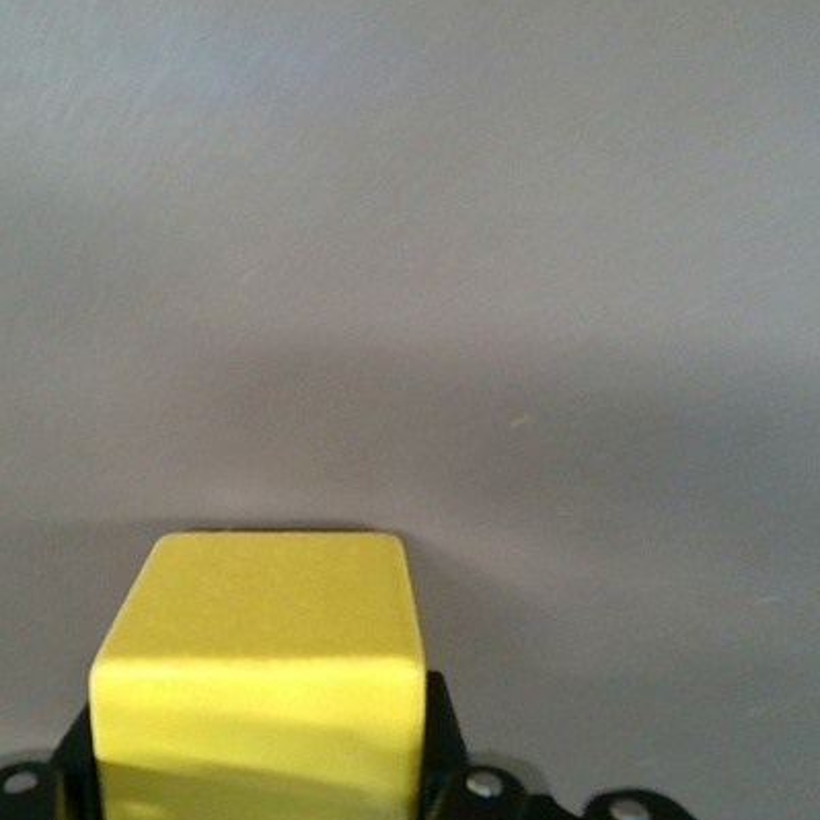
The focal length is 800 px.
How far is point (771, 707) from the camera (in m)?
0.174
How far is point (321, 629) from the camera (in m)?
0.125
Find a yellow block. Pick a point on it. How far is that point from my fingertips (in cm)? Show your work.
Where the fingertips would meet: pixel (279, 716), depth ≈ 16.4 cm
Yellow block: pixel (255, 679), depth ≈ 11.6 cm
Ahead = object depth - fingertip depth = 11.6 - 16.4 = -4.8 cm
Right of the fingertips ≈ 0.0 cm
Down from the fingertips ≈ -2.3 cm
Distance = sqrt(ahead^2 + right^2 + down^2) = sqrt((-4.8)^2 + 0.0^2 + (-2.3)^2) = 5.3 cm
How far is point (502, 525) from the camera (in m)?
0.166
